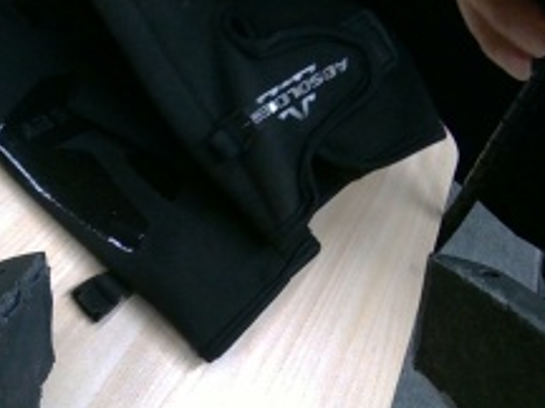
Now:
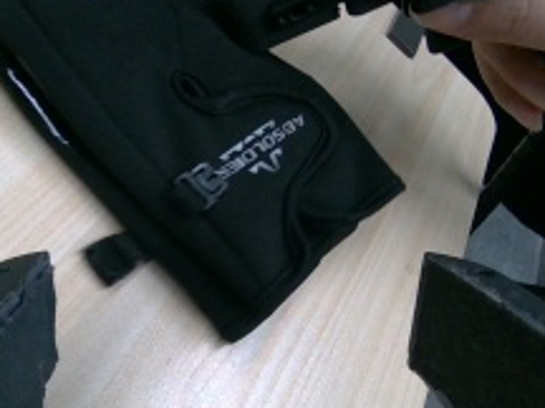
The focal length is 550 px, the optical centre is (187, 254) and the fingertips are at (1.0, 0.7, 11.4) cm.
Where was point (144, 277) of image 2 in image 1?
[126, 310]
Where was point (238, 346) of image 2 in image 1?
[214, 364]
